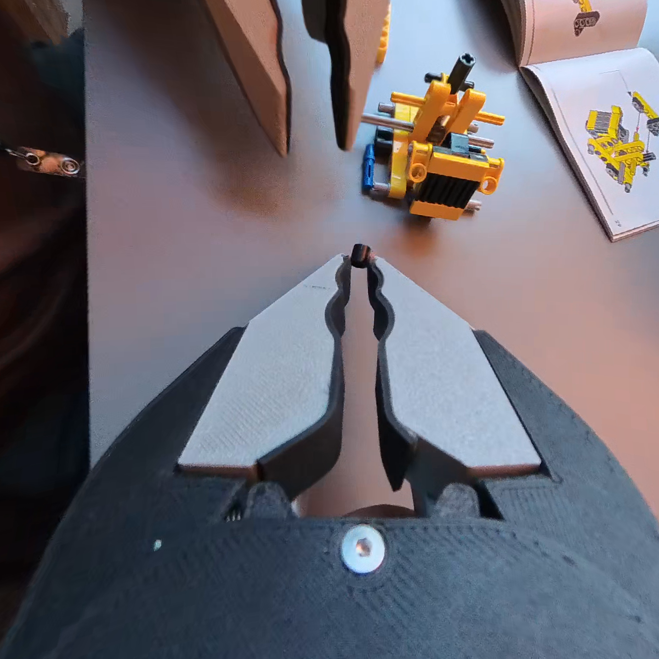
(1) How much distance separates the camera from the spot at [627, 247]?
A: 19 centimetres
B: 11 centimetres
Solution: A
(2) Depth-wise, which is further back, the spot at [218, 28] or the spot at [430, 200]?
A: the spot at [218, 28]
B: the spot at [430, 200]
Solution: B
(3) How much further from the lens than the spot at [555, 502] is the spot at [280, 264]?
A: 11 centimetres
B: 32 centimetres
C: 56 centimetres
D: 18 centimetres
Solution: A
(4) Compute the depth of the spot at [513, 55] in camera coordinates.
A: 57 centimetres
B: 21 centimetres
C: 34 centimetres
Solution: B
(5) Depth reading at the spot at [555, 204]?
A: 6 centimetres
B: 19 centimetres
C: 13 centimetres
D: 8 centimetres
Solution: B
